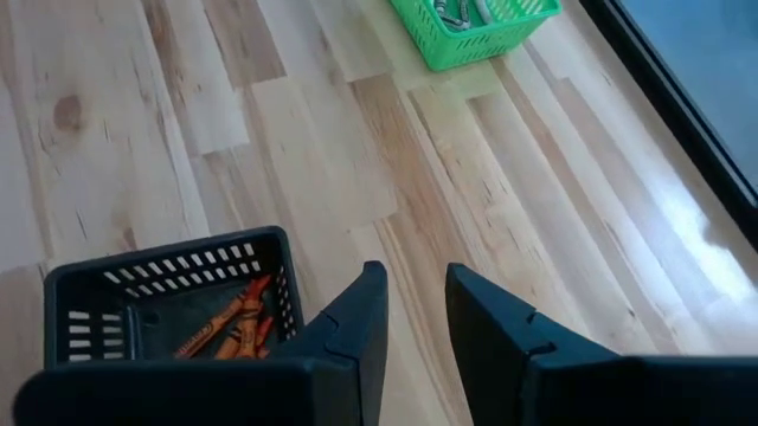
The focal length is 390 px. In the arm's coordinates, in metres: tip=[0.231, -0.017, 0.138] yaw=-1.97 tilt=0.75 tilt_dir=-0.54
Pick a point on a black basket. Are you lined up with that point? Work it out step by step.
Black basket: at (90, 284)
Where the gripper would land if it went straight down: (370, 328)
Gap right in the picture: about -0.148 m
Gap up in the picture: about 0.014 m
Picture right, in the arm's axes = (cos(yaw), sin(yaw)) = (cos(-1.97), sin(-1.97)) = (-0.389, -0.921)
Picture up, in the arm's axes = (-sin(yaw), cos(yaw)) = (0.921, -0.389)
Move = gap right * picture right + gap up * picture up = -0.148 * (-0.389, -0.921) + 0.014 * (0.921, -0.389) = (0.070, 0.131) m
Target = tip + move = (0.231, -0.017) + (0.070, 0.131) = (0.301, 0.114) m
Distance to move = sqrt(0.070^2 + 0.131^2) = 0.149 m
Lined up (within 0.02 m)? 0.149 >= 0.02, so no
